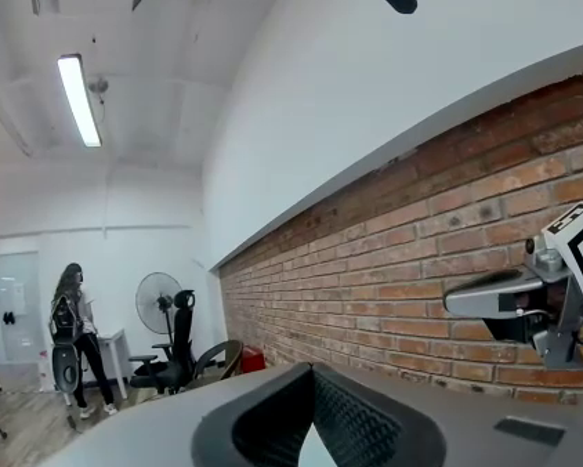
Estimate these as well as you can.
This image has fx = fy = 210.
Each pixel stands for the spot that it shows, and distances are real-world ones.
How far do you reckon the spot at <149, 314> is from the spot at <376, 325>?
Around 282.5 centimeters.
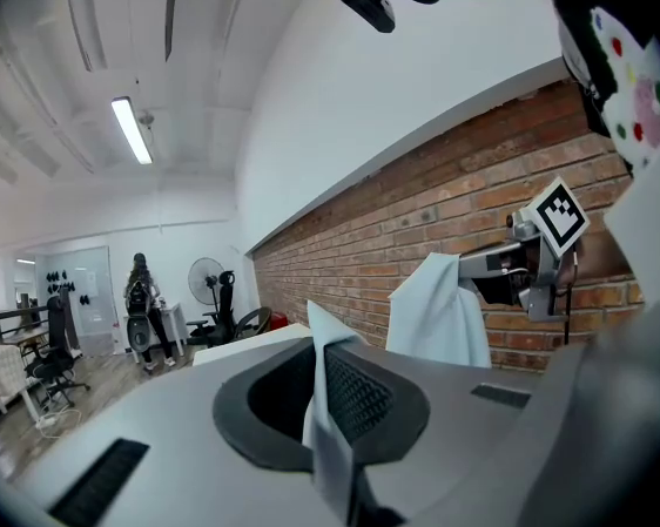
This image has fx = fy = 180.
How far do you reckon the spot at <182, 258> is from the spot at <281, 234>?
Around 222.7 centimeters.
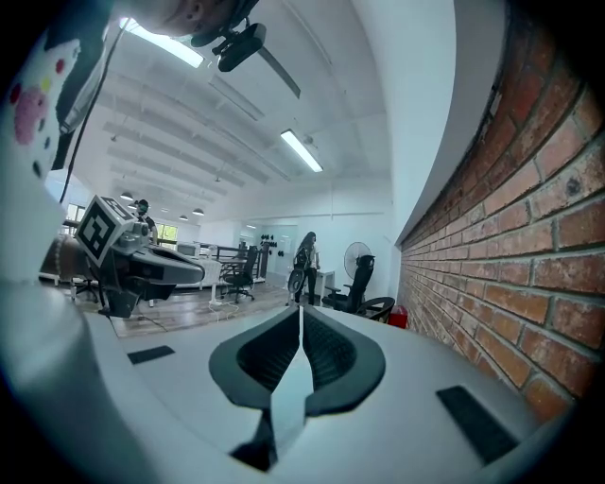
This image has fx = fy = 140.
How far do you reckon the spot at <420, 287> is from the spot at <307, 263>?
Around 187.4 centimeters.
